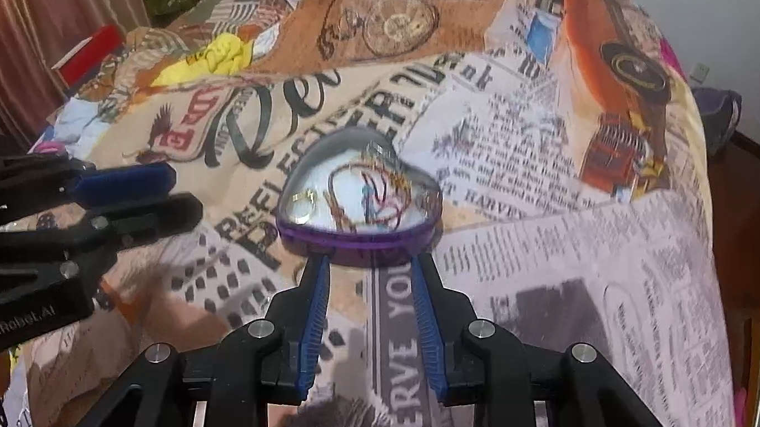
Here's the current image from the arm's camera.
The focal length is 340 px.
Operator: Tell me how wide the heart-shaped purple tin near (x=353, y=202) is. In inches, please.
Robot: 3.8 in
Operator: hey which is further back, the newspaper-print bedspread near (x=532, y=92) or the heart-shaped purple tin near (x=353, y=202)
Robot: It's the newspaper-print bedspread.
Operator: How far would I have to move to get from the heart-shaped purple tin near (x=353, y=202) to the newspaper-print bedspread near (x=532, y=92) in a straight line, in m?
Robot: My estimate is 0.269 m.
